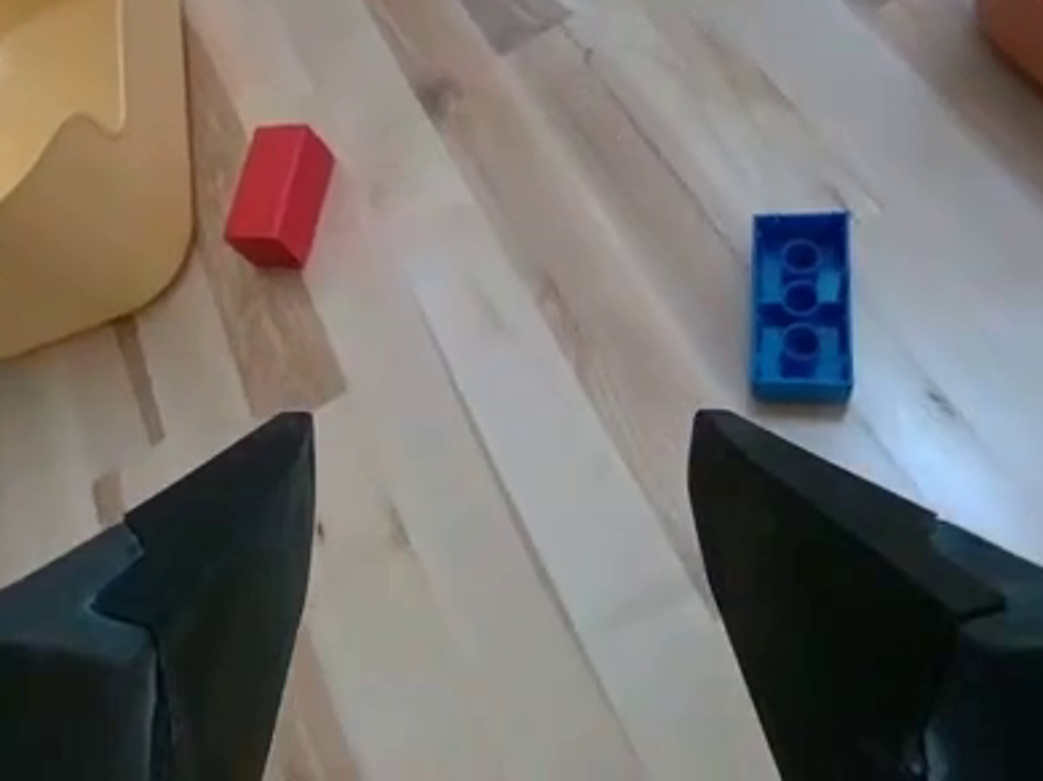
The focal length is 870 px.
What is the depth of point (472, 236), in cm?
38.5
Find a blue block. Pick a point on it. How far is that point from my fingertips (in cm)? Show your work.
Where the fingertips would meet: pixel (498, 452), depth ~ 10.9 cm
Blue block: pixel (798, 303), depth ~ 30.7 cm
Ahead = object depth - fingertip depth = 30.7 - 10.9 = 19.8 cm
Right of the fingertips ~ 12.6 cm
Down from the fingertips ~ -1.9 cm
Straight-line distance = sqrt(ahead**2 + right**2 + down**2) = sqrt(19.8**2 + 12.6**2 + (-1.9)**2) = 23.5 cm
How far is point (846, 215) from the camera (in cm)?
30.3
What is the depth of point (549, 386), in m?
0.34
